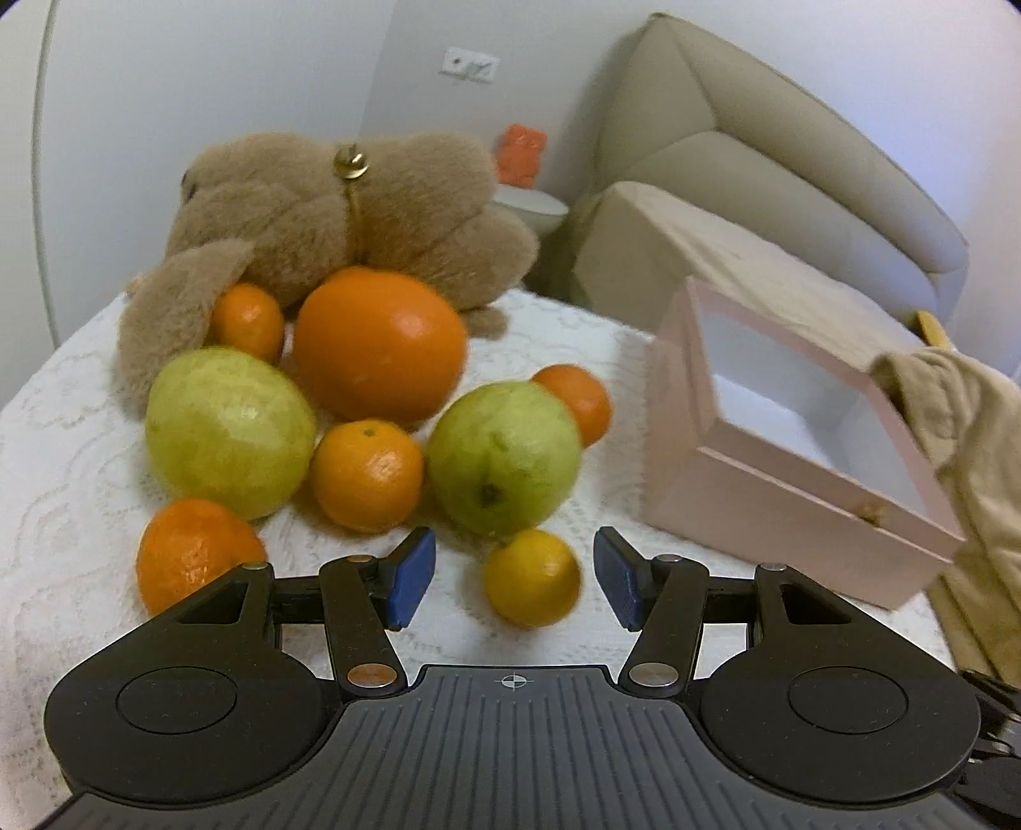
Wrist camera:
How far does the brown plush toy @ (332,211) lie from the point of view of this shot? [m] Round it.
0.21 metres
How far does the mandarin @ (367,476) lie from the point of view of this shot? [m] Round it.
0.15 metres
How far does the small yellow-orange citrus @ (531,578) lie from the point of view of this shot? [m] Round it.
0.15 metres
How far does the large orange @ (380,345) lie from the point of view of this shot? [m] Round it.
0.18 metres
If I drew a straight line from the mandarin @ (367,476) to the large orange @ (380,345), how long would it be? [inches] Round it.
2 inches
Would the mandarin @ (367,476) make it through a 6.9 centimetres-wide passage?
yes
